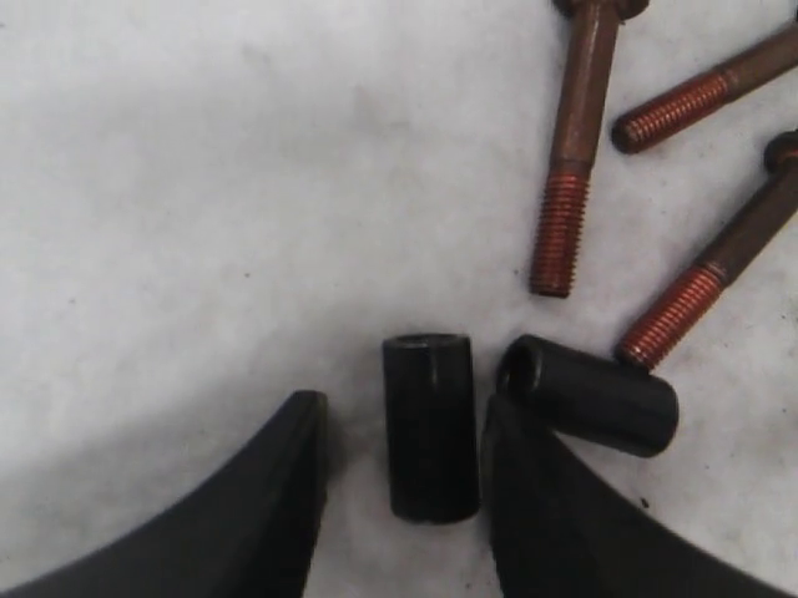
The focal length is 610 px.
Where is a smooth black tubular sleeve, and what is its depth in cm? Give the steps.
Location: (430, 425)
Edges: (387, 431), (475, 426)
Apparent size = sqrt((475 - 387)**2 + (431 - 426)**2) = 88 px
True size ~ 1.7 cm
Depth = focal length * true size / apparent size = 610 * 1.7 / 88 = 11.8 cm
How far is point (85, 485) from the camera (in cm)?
11.4
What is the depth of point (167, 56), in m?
0.119
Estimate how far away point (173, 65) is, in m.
0.119
